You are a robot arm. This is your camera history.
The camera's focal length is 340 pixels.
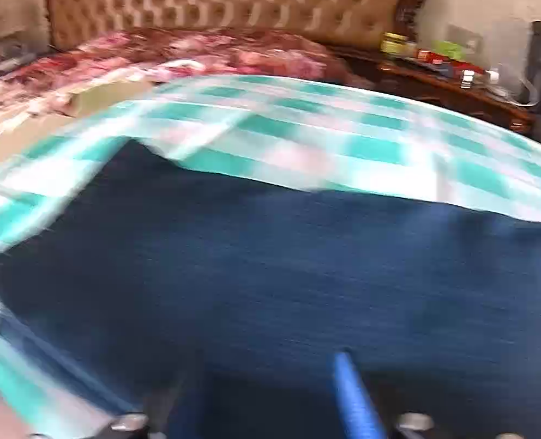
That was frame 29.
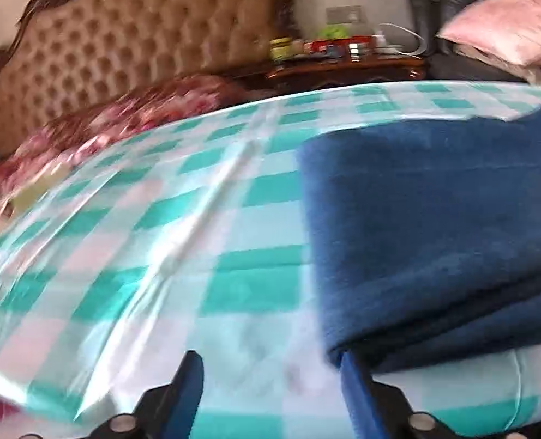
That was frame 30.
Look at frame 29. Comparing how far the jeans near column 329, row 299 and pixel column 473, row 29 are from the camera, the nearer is the jeans near column 329, row 299.
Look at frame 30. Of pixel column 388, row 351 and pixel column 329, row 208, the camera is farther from pixel column 329, row 208.
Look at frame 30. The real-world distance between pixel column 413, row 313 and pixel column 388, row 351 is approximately 0.019 m.
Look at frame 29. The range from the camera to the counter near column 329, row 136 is 0.358 m.
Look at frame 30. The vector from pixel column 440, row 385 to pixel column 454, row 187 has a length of 0.138 m.
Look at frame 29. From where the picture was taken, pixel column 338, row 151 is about 0.326 m away.
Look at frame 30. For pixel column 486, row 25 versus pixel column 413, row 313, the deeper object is pixel column 486, row 25.
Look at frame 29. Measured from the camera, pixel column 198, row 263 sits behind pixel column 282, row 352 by 0.037 m.
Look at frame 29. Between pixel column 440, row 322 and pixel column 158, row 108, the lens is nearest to pixel column 440, row 322.
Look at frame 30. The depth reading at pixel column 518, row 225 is 0.162 m.
